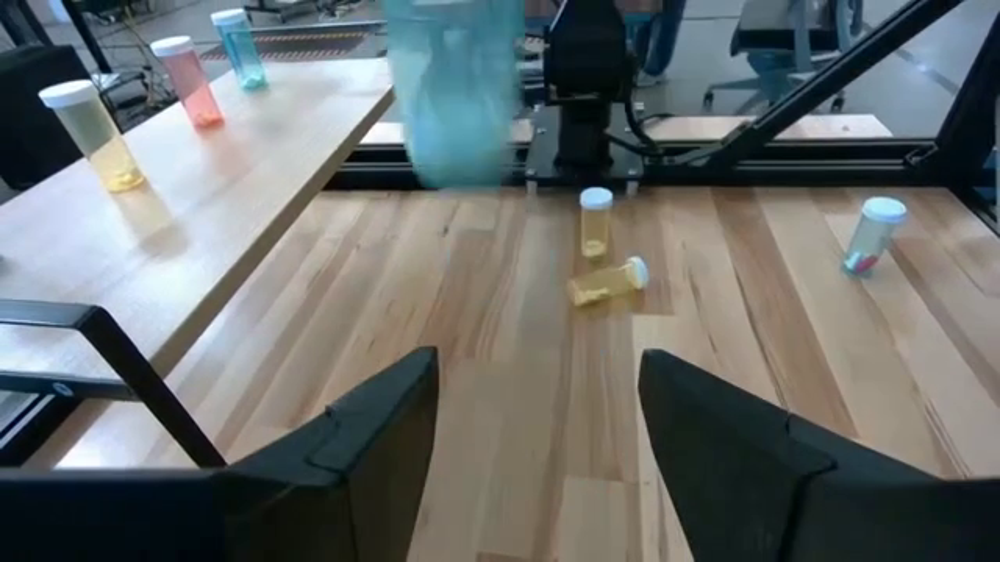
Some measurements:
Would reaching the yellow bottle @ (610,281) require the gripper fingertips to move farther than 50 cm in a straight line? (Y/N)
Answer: N
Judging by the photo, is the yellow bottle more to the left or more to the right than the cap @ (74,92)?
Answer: right
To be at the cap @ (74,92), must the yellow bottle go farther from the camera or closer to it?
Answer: closer
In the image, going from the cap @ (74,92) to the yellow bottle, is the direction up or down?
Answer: down
